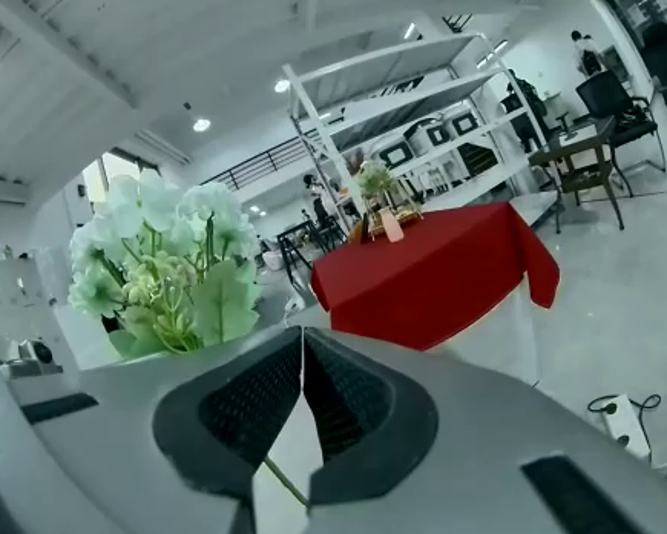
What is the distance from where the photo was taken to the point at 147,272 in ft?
0.435

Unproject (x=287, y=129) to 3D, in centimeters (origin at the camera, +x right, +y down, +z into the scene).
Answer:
(-135.2, -413.9, 611.7)

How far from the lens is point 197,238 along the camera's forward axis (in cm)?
15.2

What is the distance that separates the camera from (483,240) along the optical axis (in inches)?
23.95

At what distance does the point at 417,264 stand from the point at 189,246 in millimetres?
548

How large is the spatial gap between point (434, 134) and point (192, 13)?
7.097 ft

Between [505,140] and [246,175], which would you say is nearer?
[505,140]

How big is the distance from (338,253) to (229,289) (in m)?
1.065

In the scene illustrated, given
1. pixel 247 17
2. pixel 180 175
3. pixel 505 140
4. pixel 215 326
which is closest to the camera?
pixel 215 326

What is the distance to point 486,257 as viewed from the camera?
24.31 inches

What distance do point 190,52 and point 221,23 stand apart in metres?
0.399

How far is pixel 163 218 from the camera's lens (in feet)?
0.423

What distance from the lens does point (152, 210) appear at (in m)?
0.122

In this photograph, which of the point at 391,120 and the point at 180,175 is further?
the point at 180,175

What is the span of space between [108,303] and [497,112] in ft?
10.516

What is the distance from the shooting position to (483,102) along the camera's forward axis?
1.964 metres

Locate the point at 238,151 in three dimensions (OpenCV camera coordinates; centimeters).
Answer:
(-287.6, -345.9, 605.3)

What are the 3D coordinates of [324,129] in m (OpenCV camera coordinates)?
(-0.043, -0.840, 1.264)

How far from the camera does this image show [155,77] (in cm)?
130.5

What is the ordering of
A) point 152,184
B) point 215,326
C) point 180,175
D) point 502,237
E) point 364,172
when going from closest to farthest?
1. point 152,184
2. point 215,326
3. point 502,237
4. point 364,172
5. point 180,175

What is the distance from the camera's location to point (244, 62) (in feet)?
5.150

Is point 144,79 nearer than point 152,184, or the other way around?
point 152,184

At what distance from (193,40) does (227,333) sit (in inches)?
97.24
